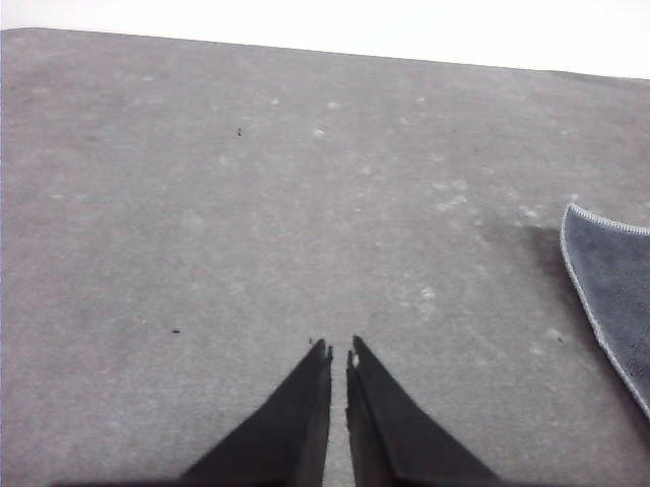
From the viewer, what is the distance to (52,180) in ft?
1.158

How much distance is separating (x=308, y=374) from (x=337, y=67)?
60.3 cm

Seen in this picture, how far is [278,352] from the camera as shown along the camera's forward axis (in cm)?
24.9

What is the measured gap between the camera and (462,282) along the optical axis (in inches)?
12.23

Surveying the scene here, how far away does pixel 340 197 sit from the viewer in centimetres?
37.9

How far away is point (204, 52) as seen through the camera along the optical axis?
24.75 inches

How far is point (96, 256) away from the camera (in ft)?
0.962

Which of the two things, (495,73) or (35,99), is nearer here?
(35,99)

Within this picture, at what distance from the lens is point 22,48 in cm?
57.2

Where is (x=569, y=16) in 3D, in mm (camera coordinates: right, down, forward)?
(341, -334, 683)

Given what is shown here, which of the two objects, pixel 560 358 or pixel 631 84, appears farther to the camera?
pixel 631 84

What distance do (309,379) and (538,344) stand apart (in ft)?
0.707

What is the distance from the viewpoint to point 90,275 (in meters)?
0.279

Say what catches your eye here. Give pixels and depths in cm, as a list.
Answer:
- grey table (254, 202): 36.0 cm

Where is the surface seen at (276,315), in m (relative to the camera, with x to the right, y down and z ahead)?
(-0.036, 0.042, 0.270)

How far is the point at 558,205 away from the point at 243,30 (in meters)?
0.499

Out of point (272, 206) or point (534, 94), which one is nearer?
point (272, 206)

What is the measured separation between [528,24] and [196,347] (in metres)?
0.683
